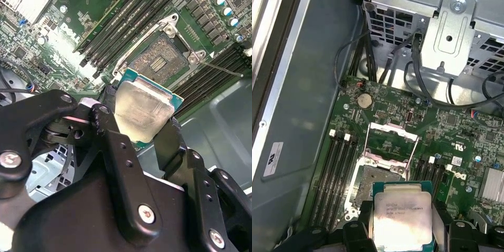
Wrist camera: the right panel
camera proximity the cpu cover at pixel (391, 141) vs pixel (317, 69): Pixel (317, 69).
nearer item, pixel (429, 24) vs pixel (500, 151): Pixel (429, 24).
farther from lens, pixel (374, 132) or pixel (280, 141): Pixel (374, 132).
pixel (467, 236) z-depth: 9.4 cm.
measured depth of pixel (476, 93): 29.7 cm.
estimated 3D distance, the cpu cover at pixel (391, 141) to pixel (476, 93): 14.4 cm.
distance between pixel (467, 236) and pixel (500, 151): 22.4 cm.
